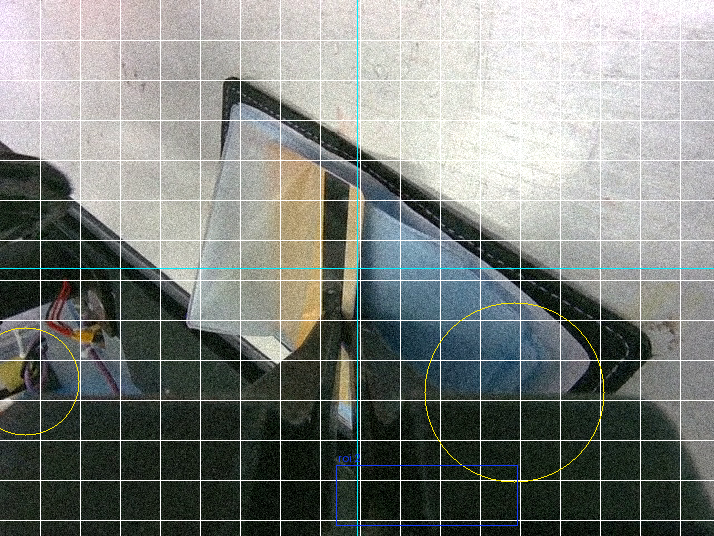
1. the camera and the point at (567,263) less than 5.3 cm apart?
No.
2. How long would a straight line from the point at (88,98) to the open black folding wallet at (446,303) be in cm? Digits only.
25.7
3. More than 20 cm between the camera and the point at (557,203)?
No.
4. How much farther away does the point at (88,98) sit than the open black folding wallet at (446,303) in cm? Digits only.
13.9
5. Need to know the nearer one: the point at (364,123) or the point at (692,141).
point at (692,141)
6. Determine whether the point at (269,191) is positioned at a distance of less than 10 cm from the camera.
No.
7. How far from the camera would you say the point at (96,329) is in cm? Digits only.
43.1
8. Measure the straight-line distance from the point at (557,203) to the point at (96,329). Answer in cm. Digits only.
45.4
